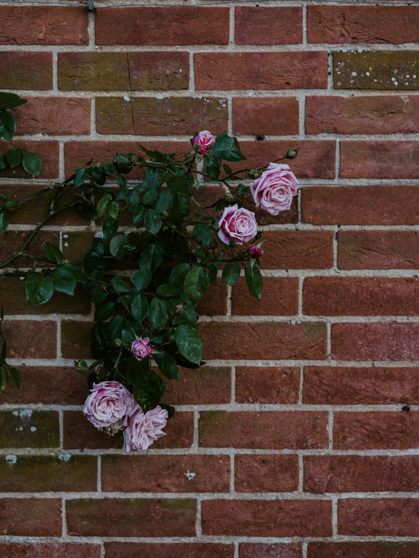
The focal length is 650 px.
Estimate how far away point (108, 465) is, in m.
1.138
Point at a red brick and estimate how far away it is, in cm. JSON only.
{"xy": [261, 71], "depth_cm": 110.6}
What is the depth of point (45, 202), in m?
1.125
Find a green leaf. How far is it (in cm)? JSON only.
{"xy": [189, 343], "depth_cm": 96.8}
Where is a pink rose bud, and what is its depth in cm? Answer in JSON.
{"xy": [109, 404], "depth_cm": 102.4}
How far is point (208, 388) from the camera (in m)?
1.136
